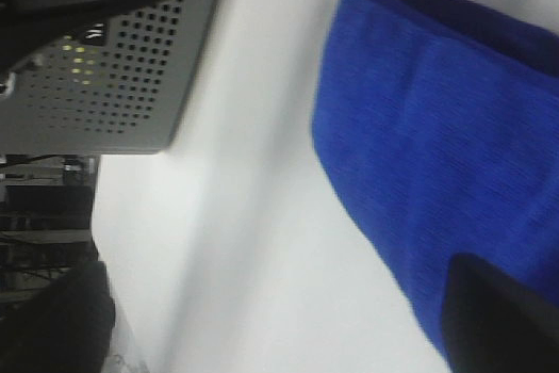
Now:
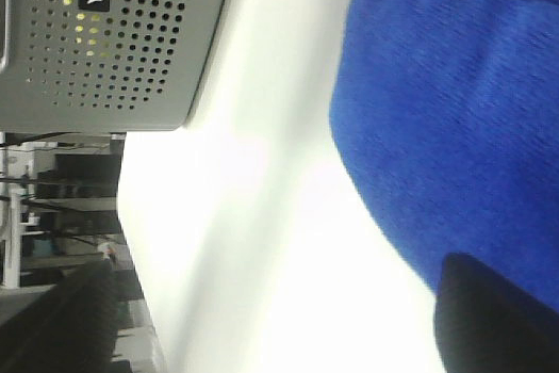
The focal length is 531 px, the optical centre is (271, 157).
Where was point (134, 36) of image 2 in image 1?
[126, 68]
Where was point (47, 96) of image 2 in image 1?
[44, 121]
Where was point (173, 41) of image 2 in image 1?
[160, 72]
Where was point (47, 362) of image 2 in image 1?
on the gripper
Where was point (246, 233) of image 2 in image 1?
[229, 241]
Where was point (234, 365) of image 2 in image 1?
[217, 362]
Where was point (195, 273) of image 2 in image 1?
[177, 283]
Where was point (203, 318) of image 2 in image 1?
[186, 323]
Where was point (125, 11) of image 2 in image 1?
[119, 45]
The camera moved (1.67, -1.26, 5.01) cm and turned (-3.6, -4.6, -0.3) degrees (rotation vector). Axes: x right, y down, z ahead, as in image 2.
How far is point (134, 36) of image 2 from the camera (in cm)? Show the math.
Match in image 1: (126, 68)
Lens distortion: small
Without the rotation = (126, 68) rotated by (3.6, 4.6, 0.3) degrees = (170, 35)
Parallax in x = 170 - 134 = 36 px
Pixels from centre = 170 - 271 = -101 px
Depth = (focal length × move right - pixels from centre × move ahead) / parallax = (531 × 1.67 - (-101) × 5.01) / 36 = (886.77 - (-506.01)) / 36 = 1392.78 / 36 = 38.7 cm
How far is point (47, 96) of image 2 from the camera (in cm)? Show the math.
Match in image 1: (44, 121)
Lens distortion: small
Without the rotation = (44, 121) rotated by (3.6, 4.6, 0.3) degrees = (92, 88)
Parallax in x = 92 - 47 = 45 px
Pixels from centre = 92 - 271 = -179 px
Depth = (focal length × move right - pixels from centre × move ahead) / parallax = (531 × 1.67 - (-179) × 5.01) / 45 = (886.77 - (-896.79)) / 45 = 1783.56 / 45 = 39.6 cm
